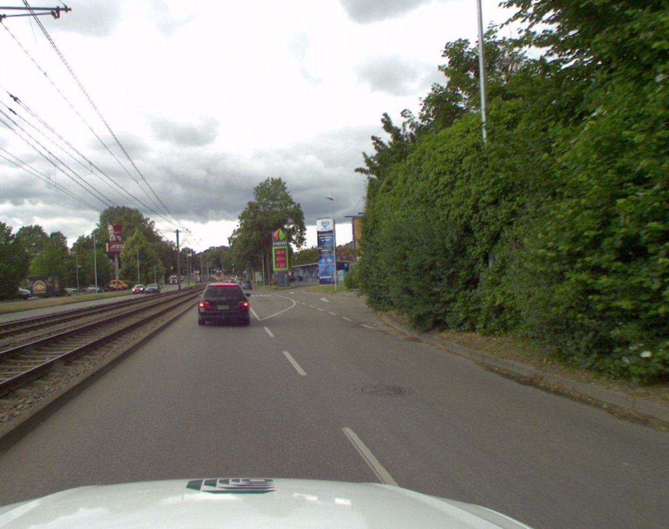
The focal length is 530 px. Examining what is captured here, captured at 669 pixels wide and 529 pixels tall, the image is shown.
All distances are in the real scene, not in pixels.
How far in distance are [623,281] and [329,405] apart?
3578 mm

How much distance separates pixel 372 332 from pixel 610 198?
8.88 metres

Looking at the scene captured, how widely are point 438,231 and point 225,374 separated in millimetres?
6332

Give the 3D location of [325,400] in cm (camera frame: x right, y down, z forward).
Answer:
(-18, 167, 667)

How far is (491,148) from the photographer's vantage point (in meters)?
10.0

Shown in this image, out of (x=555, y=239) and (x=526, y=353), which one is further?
(x=526, y=353)

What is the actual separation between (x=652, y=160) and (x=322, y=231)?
54.3 meters

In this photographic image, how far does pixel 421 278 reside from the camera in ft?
44.8

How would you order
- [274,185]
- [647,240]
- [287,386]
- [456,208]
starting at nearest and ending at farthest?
[647,240]
[287,386]
[456,208]
[274,185]

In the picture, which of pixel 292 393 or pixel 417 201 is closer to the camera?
pixel 292 393

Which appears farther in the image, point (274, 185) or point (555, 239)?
point (274, 185)

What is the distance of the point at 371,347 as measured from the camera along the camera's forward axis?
474 inches

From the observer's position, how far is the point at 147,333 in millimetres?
13479

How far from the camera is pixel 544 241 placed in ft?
26.7

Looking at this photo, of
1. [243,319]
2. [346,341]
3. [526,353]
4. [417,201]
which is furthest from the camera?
[243,319]

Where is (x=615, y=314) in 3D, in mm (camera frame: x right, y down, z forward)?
(3324, 623, 7416)

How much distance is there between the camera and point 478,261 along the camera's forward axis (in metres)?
12.4

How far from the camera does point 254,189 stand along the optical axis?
248 feet

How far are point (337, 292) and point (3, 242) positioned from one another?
109 feet

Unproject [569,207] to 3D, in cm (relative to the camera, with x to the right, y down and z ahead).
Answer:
(303, -75, 803)

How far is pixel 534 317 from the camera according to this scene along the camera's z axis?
8.46m

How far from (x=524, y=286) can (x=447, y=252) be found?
388cm

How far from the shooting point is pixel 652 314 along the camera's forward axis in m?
6.79
